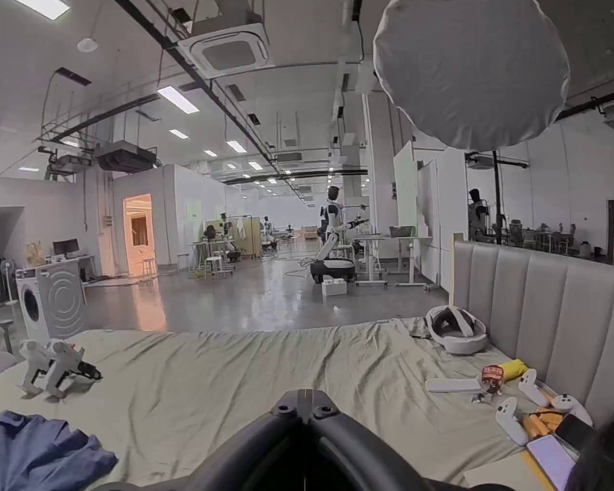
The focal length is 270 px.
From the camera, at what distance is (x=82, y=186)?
601.4 cm

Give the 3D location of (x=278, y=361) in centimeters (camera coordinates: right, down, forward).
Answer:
(-9.3, 37.9, 84.2)

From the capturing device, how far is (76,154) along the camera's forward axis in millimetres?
5455

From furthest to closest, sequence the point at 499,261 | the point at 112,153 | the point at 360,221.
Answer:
the point at 112,153
the point at 360,221
the point at 499,261

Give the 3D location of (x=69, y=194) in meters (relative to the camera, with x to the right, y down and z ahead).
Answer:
(-6.593, -1.681, 5.780)

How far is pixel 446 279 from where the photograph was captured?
319.6 cm

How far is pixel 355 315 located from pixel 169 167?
6.68 metres

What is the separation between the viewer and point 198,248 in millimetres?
6855

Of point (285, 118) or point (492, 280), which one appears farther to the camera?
point (285, 118)

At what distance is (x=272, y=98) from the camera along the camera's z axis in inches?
289.80

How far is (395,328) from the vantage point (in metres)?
1.06

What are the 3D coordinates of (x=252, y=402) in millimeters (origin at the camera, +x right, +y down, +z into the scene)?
(-140, 397, 612)

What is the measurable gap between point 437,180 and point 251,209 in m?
5.52

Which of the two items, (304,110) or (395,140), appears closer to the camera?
(395,140)

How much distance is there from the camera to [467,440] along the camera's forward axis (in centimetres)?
40.4

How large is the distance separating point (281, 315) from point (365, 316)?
94.2 centimetres

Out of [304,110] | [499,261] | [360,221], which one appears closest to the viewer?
[499,261]

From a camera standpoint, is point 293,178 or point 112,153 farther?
point 293,178

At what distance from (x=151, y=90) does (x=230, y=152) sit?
9.903 ft

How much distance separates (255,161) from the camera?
7.99m

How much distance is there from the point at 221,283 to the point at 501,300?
482.2 cm

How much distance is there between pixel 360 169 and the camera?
743.8 cm

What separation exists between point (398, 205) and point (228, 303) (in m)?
3.19
